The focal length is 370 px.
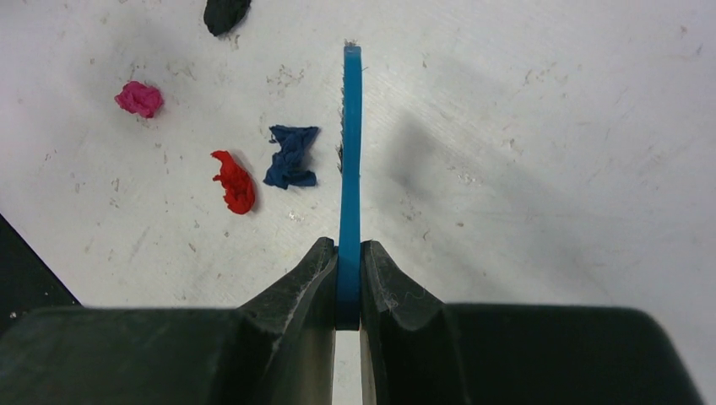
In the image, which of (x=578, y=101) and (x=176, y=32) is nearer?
(x=578, y=101)

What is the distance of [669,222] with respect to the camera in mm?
251

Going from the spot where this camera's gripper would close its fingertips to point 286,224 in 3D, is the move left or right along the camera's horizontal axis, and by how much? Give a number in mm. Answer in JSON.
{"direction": "left", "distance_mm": 61}

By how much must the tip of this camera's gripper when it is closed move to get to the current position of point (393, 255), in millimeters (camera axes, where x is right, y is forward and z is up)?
(36, 161, -27)

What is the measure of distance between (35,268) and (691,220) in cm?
65.9

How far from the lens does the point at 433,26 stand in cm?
29.5

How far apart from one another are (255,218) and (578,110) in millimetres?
284

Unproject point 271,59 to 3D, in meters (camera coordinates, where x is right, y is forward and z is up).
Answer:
(-0.078, 0.340, 0.133)

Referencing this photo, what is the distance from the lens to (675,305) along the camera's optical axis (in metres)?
0.251

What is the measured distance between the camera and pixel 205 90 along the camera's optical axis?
0.364 meters

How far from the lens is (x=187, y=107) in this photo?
37.1cm

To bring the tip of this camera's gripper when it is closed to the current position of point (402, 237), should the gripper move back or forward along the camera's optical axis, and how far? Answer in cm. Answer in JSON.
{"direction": "forward", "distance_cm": 15.9}

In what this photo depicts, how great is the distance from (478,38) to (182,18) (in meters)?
0.291

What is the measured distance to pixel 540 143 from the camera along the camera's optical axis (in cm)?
27.4

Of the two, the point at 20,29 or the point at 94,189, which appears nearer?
the point at 94,189

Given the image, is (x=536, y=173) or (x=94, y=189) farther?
(x=94, y=189)

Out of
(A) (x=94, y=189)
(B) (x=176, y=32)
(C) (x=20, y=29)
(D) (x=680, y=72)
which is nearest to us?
(D) (x=680, y=72)

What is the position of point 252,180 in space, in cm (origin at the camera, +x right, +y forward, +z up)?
(-9.8, 35.0, 2.0)

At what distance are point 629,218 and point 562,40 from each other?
0.138 metres

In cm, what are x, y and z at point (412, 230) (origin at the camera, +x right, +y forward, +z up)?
(4.7, 30.5, -2.4)

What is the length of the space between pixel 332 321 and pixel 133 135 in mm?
381

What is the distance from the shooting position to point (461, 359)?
0.098ft

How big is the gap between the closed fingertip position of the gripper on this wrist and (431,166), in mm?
170

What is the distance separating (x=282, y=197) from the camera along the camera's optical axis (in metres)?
0.341

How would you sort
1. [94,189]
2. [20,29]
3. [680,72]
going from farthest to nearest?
[20,29] → [94,189] → [680,72]

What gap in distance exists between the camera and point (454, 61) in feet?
0.954

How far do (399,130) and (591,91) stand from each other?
0.142 metres
